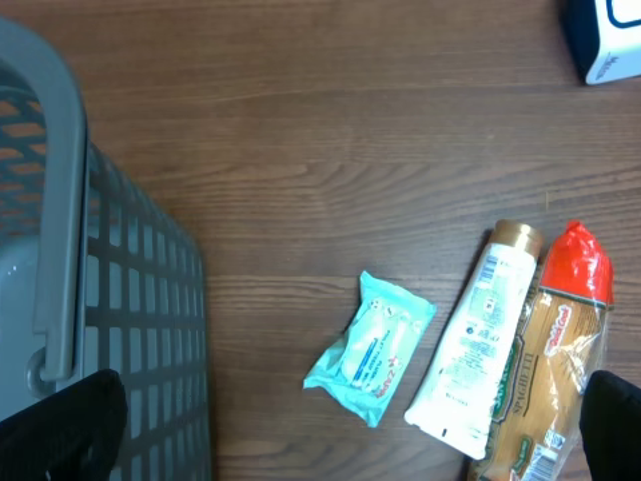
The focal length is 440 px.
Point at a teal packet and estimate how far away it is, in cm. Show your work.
Position in the image: (358, 369)
Edge pixels: (340, 403), (402, 289)
Size in the image = sqrt((402 - 340)^2 + (403 - 289)^2) = 130 px
True size ≈ 12.2 cm
Depth = focal length * true size / size in the image = 440 * 12.2 / 130 = 41.3 cm
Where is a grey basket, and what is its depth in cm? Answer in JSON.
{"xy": [60, 278], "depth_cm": 17.1}
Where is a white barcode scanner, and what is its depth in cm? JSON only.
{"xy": [628, 34], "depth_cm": 41.5}
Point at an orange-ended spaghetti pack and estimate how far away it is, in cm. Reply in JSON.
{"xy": [560, 341], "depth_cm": 37.6}
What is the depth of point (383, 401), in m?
0.405
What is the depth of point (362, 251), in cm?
45.3
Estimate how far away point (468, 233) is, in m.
0.449
